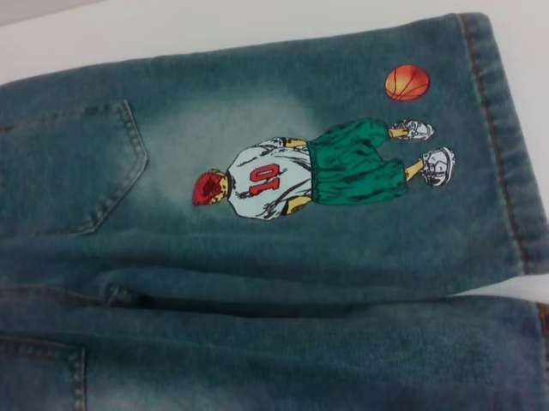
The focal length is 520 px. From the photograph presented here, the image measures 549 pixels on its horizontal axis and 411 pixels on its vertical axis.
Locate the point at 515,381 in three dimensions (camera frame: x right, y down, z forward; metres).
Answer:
(0.113, 0.084, 0.252)

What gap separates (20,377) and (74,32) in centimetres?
31.0

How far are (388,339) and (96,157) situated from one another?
0.25 meters

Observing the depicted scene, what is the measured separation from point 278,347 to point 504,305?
11.9cm

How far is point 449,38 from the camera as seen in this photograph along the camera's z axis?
0.35 m

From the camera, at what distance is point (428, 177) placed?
310 millimetres

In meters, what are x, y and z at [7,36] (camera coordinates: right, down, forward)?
(-0.265, -0.166, 0.508)

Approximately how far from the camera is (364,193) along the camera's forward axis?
1.041 feet

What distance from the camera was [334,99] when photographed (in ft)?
1.17

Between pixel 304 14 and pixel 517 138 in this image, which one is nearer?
pixel 517 138

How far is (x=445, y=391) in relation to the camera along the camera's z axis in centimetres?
25.7

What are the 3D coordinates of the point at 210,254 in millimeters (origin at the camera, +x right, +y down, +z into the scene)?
(-42, 29, 315)

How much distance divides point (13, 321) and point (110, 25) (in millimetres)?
275

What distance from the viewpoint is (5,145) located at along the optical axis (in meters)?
0.43

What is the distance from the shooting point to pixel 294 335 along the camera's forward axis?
0.890ft

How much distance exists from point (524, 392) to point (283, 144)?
0.20m

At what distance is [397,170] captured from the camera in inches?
12.53

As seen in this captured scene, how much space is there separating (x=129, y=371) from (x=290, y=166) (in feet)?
0.52

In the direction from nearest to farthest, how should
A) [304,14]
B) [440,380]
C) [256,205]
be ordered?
[440,380]
[256,205]
[304,14]

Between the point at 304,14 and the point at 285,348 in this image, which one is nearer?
the point at 285,348

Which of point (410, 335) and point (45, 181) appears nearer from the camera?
point (410, 335)

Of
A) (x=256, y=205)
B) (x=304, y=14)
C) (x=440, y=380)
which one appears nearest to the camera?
(x=440, y=380)

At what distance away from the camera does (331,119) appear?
0.35 metres
